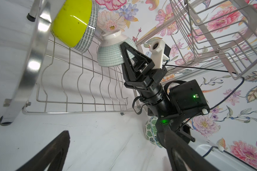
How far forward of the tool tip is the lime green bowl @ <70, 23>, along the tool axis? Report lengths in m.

0.145 m

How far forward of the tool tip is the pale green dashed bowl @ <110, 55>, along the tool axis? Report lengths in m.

0.167 m

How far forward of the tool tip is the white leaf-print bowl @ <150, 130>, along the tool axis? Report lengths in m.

0.224 m

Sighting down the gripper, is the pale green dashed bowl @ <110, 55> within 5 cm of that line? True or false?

true

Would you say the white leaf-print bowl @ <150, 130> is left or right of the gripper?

right

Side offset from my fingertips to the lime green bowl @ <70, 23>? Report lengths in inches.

3.3 in left

